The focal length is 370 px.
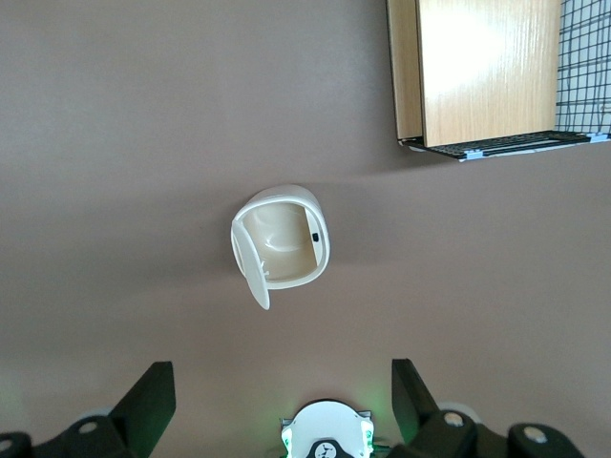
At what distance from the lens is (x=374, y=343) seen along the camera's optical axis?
714 millimetres

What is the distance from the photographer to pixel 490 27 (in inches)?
16.27

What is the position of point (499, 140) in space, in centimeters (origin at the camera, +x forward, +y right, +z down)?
(44.8, 23.3, -10.9)

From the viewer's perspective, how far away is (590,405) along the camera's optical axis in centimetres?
75.4

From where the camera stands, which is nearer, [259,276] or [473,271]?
[259,276]

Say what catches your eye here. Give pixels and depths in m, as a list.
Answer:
- can (321, 239): 0.504 m
- lid (251, 274): 0.516 m

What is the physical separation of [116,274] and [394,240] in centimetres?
51.1

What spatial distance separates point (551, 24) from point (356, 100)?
10.49 inches

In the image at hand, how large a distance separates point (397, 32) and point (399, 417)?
556mm

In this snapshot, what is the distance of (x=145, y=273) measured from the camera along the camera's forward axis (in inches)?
26.51

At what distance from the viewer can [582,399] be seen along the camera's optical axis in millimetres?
750

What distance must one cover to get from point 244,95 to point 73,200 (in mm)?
353

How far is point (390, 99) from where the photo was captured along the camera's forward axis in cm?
58.8

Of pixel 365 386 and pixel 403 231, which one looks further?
pixel 365 386

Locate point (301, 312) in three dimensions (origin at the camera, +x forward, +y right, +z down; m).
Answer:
(0.696, -0.016, 0.157)

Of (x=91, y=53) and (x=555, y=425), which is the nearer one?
(x=91, y=53)

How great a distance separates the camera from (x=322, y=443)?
2.180 ft

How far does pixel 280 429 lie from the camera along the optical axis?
2.539ft
